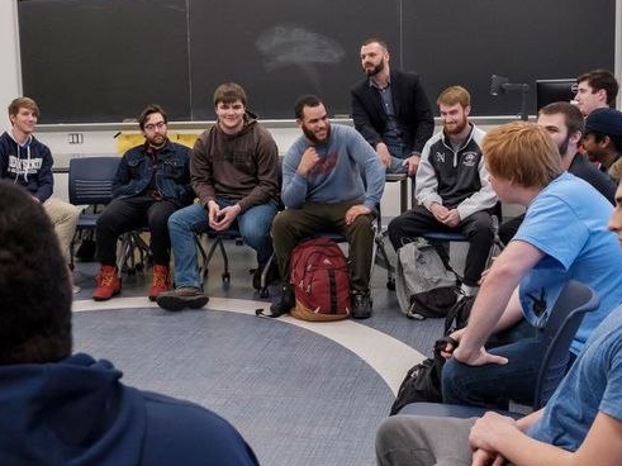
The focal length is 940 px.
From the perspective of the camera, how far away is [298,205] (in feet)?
19.1

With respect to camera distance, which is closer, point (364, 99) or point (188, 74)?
point (364, 99)

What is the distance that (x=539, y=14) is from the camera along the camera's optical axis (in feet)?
25.4

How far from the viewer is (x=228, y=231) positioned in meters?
6.16

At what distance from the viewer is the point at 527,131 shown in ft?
9.56

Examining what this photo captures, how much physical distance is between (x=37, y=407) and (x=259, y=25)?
7520 millimetres

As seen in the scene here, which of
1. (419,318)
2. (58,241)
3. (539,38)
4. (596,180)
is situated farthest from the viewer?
(539,38)

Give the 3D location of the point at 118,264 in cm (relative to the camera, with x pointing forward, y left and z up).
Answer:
(636, 132, -21)

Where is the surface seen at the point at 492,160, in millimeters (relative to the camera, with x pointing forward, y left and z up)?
(2923, -558, 225)

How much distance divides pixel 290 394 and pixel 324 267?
4.61 ft

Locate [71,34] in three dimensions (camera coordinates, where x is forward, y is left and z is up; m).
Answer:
(8.52, 2.21, 1.83)

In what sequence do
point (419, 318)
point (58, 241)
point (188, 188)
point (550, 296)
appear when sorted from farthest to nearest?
point (188, 188)
point (419, 318)
point (550, 296)
point (58, 241)

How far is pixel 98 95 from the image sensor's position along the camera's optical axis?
855 cm

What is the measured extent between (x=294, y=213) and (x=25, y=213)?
478 cm

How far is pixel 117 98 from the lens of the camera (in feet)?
27.9

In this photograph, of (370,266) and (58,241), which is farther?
(370,266)

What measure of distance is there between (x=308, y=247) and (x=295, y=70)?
9.81 ft

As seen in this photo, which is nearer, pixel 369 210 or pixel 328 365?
pixel 328 365

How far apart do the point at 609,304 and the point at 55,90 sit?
6.92m

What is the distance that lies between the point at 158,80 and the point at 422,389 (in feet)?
19.6

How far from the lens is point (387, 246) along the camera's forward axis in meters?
7.55

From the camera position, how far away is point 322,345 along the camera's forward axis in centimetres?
498

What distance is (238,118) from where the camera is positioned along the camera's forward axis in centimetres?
616
